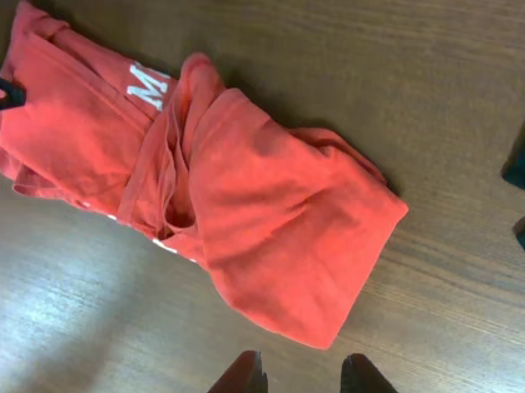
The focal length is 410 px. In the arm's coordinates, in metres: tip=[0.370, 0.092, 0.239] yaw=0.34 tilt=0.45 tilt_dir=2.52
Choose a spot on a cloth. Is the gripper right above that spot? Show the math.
Cloth: pixel (138, 144)
Going straight down, the gripper lands at: (379, 252)
Error right in the picture ≈ -0.211 m
Error up in the picture ≈ 0.086 m
Picture right, in the arm's axes = (cos(yaw), sin(yaw)) = (cos(0.34), sin(0.34)) = (0.943, 0.333)
Picture up, in the arm's axes = (-sin(yaw), cos(yaw)) = (-0.333, 0.943)
Move = error right · picture right + error up · picture up = -0.211 · (0.943, 0.333) + 0.086 · (-0.333, 0.943) = (-0.228, 0.011) m
New position = tip + move = (0.370, 0.092) + (-0.228, 0.011) = (0.142, 0.103) m
Distance to move = √((-0.228)² + 0.011²) = 0.228 m
Lined up (within 0.02 m)? 0.228 ≥ 0.02, so no
